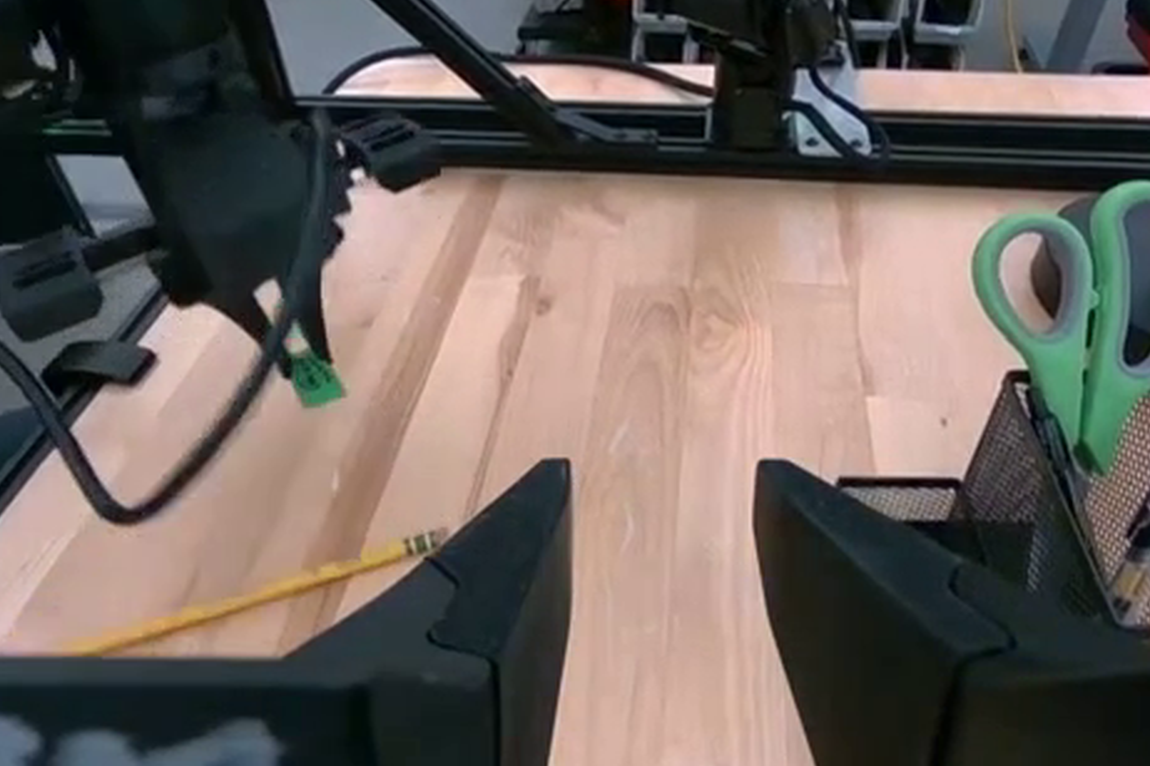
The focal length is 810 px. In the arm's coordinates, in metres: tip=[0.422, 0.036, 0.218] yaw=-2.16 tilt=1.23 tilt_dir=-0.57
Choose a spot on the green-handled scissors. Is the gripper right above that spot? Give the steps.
Green-handled scissors: pixel (1091, 386)
Spot straight below the gripper: below the picture
Gap right in the picture ≈ 0.159 m
Gap up in the picture ≈ 0.131 m
Picture right, in the arm's axes = (cos(yaw), sin(yaw)) = (cos(-2.16), sin(-2.16)) = (-0.556, -0.831)
Picture up, in the arm's axes = (-sin(yaw), cos(yaw)) = (0.831, -0.556)
Move = gap right × picture right + gap up × picture up = 0.159 × (-0.556, -0.831) + 0.131 × (0.831, -0.556) = (0.020, -0.205) m
Target = tip + move = (0.422, 0.036) + (0.020, -0.205) = (0.442, -0.169) m
Length of the move = √(0.020² + (-0.205)²) = 0.206 m
Lined up (within 0.02 m)? 0.206 ≥ 0.02, so no
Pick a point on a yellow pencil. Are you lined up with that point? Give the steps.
Yellow pencil: pixel (377, 558)
Spot straight below the gripper: below the picture
Gap right in the picture ≈ -0.115 m
Gap up in the picture ≈ 0.142 m
Picture right, in the arm's axes = (cos(yaw), sin(yaw)) = (cos(-2.16), sin(-2.16)) = (-0.556, -0.831)
Picture up, in the arm's axes = (-sin(yaw), cos(yaw)) = (0.831, -0.556)
Move = gap right × picture right + gap up × picture up = -0.115 × (-0.556, -0.831) + 0.142 × (0.831, -0.556) = (0.182, 0.017) m
Target = tip + move = (0.422, 0.036) + (0.182, 0.017) = (0.604, 0.053) m
Length of the move = √(0.182² + 0.017²) = 0.183 m
Lined up (within 0.02 m)? 0.183 ≥ 0.02, so no
